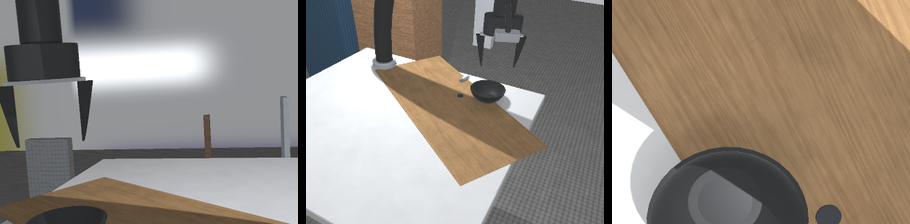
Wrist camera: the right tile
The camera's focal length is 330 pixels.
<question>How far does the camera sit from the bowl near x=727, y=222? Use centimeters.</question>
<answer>26.6 centimeters.</answer>
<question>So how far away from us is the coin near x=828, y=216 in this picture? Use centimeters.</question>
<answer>28.2 centimeters.</answer>
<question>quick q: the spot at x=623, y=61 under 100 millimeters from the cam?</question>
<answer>Nope.</answer>
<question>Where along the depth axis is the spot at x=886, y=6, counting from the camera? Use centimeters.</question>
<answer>26.1 centimeters.</answer>
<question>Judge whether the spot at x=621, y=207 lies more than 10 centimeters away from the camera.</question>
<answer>Yep.</answer>
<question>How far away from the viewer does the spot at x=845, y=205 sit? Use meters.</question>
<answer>0.284 meters.</answer>
